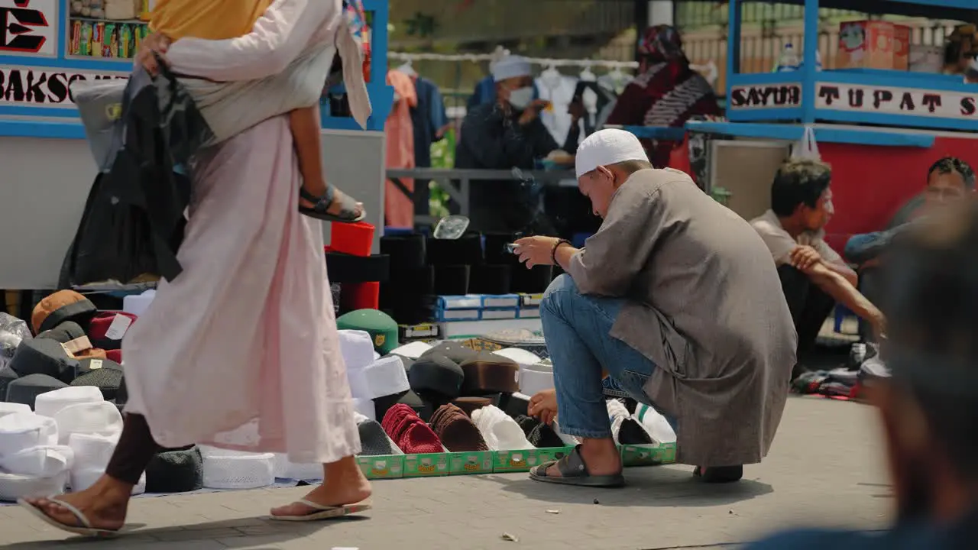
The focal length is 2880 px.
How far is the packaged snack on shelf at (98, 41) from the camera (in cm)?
1503.9
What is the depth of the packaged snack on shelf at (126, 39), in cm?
1518.7
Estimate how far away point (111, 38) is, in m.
15.102
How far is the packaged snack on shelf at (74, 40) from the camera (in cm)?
1490.6
